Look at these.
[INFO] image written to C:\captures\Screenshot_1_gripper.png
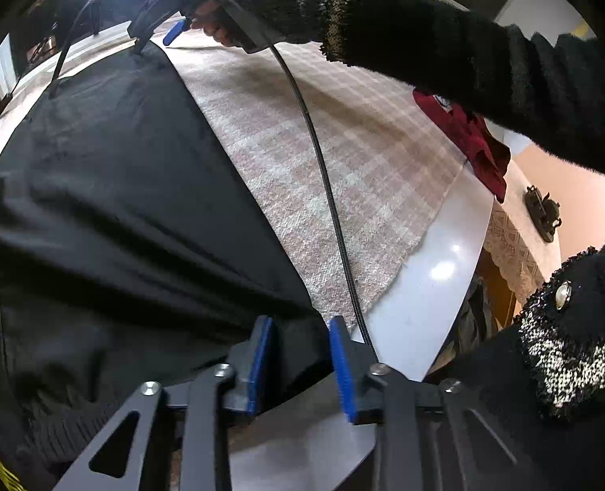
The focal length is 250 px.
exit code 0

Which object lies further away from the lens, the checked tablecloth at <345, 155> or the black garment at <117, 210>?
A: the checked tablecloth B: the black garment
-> A
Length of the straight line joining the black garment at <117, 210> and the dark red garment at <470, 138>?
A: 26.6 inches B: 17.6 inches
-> B
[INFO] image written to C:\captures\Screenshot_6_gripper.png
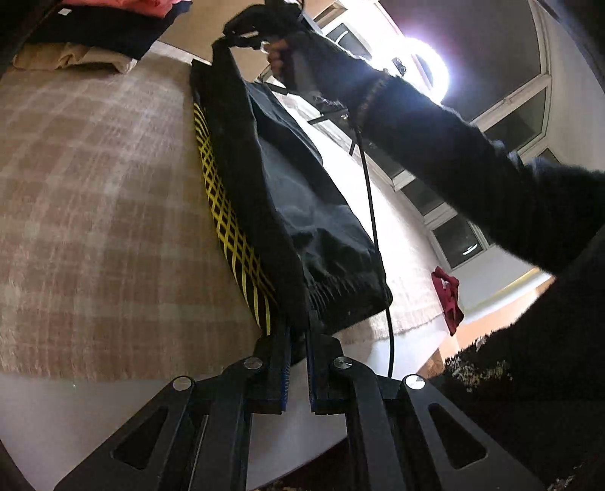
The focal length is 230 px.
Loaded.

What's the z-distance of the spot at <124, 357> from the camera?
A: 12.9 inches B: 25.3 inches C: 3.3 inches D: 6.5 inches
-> C
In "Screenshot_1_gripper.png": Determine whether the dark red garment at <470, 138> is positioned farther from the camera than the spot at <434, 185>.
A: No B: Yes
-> B
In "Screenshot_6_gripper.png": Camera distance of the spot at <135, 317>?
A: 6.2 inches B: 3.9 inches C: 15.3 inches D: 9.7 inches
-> B
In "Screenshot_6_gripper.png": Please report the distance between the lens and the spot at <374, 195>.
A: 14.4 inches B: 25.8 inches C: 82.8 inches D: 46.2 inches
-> B
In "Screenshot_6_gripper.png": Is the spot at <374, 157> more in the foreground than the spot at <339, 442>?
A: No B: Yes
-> A
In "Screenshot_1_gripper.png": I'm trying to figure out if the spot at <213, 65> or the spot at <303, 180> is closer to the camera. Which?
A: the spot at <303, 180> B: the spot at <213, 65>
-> A
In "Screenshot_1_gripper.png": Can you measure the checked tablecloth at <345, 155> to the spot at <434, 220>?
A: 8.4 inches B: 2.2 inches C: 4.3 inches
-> C
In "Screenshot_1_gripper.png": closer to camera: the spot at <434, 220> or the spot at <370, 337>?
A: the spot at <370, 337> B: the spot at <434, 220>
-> A
